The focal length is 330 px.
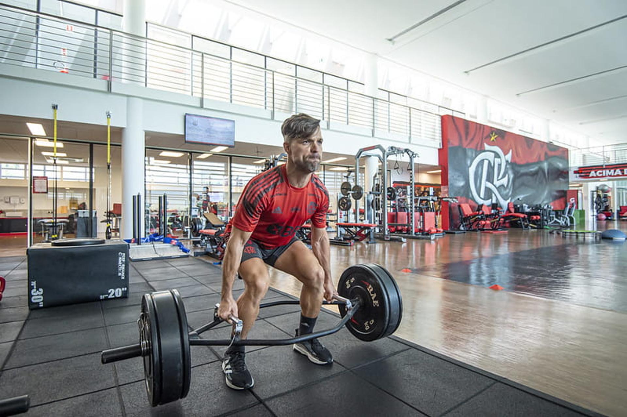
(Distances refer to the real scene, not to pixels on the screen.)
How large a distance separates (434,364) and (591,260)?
4.00 m

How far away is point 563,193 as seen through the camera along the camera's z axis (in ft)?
48.1

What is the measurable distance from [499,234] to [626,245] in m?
2.85

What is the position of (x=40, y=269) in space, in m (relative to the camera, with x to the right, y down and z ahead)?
(-1.84, 0.41, 2.22)

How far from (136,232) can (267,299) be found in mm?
3613

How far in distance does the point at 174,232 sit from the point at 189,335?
8.08m

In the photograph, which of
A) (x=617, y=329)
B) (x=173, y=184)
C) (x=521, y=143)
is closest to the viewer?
(x=617, y=329)

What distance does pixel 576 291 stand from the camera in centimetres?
257

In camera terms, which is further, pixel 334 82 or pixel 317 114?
pixel 334 82

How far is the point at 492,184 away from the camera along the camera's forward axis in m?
11.2

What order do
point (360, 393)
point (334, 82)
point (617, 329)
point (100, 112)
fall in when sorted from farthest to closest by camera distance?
point (334, 82), point (100, 112), point (617, 329), point (360, 393)

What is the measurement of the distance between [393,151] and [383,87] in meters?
4.80

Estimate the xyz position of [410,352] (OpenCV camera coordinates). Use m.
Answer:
(0.46, 0.68, 1.55)

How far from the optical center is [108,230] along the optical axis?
4.89m

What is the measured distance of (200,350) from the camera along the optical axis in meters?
1.63

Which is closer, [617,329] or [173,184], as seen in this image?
[617,329]

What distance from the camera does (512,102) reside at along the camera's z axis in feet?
41.1

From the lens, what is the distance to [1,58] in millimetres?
4047

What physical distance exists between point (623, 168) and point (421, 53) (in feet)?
32.7

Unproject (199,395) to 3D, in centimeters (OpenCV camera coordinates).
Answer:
(-42, 70, 122)

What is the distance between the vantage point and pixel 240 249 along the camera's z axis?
123cm

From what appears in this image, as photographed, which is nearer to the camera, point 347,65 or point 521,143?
point 347,65

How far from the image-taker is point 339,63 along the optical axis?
988cm
